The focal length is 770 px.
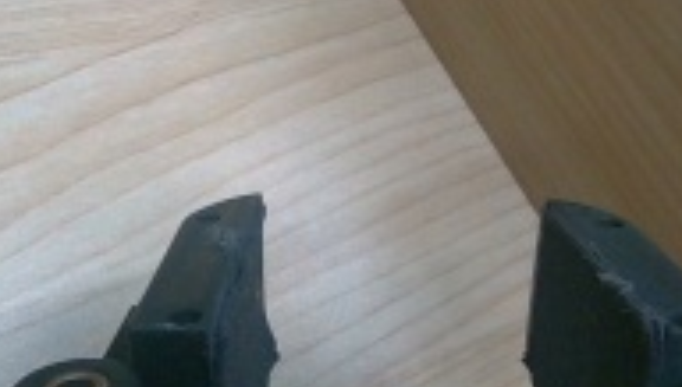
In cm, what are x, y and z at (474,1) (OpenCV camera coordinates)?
(2.8, -4.0, 16.6)

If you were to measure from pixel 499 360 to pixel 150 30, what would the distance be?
0.327 feet

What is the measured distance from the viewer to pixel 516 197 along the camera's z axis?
16.5 cm

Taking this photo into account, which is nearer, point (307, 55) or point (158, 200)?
point (158, 200)

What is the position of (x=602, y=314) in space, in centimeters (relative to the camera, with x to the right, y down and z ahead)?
(2.8, 1.3, 8.2)

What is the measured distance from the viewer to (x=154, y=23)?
0.554 ft

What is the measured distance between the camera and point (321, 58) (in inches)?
6.85

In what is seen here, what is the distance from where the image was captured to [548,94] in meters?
0.15

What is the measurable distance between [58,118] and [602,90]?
0.10 m

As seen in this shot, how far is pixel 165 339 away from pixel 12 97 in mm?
95

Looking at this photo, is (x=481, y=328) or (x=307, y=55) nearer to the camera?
(x=481, y=328)

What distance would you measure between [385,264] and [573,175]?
4.1 centimetres

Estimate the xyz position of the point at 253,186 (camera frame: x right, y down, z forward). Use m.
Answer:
(-0.017, -0.001, 0.151)

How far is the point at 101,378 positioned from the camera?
7.1 centimetres

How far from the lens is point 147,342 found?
74 mm

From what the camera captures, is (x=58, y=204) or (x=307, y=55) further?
(x=307, y=55)

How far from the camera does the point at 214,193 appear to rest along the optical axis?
148mm

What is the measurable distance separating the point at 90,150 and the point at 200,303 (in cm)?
8.0

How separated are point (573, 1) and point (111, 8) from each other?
9.5 centimetres

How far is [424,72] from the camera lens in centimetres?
17.9

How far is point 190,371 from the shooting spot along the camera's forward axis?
7.4 cm
